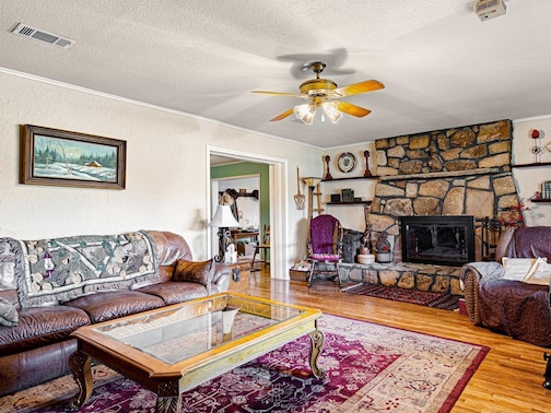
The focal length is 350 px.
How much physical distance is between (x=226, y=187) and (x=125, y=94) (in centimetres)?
598

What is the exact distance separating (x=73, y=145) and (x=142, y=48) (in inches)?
55.7

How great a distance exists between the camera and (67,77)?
3.31m

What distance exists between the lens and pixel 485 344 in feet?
9.97

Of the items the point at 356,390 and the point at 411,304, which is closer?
the point at 356,390

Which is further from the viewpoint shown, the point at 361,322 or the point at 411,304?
the point at 411,304

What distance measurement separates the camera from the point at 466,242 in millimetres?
5186

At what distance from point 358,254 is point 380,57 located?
153 inches

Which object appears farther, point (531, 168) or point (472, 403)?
point (531, 168)

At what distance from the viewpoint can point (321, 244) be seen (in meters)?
6.06

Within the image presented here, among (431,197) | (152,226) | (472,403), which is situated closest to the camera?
(472,403)

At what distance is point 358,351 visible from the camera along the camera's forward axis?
2959 mm

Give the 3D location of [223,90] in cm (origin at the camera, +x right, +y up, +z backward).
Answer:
(-53, 119, -362)

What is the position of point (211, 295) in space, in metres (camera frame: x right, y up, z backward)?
(-0.59, -0.82, -3.27)

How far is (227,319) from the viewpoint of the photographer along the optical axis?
257 centimetres

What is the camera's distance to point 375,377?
2494 mm

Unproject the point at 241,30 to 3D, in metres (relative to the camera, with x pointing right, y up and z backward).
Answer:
(-0.23, 1.22, -2.42)

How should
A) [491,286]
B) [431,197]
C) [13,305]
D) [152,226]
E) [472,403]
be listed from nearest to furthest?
1. [472,403]
2. [13,305]
3. [491,286]
4. [152,226]
5. [431,197]

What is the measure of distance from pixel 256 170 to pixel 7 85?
5.21 metres

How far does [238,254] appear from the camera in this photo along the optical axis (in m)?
8.50

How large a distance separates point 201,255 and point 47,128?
223 centimetres

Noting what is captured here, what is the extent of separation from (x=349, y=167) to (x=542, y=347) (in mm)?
4282

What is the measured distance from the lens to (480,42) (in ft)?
8.42
